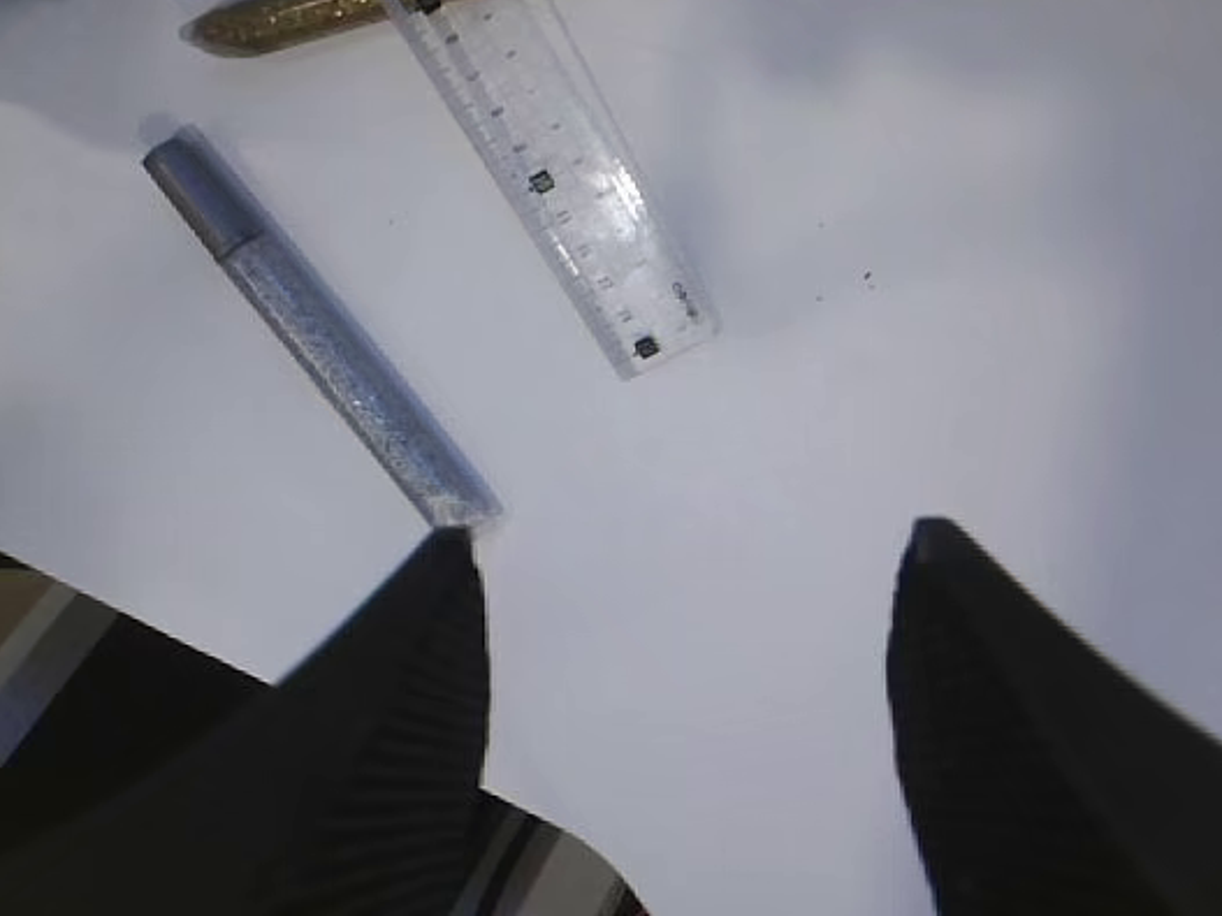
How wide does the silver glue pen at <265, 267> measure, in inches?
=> Around 0.7 inches
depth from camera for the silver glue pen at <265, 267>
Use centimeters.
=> Around 29.6 centimeters
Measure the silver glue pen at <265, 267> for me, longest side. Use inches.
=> Around 5.0 inches
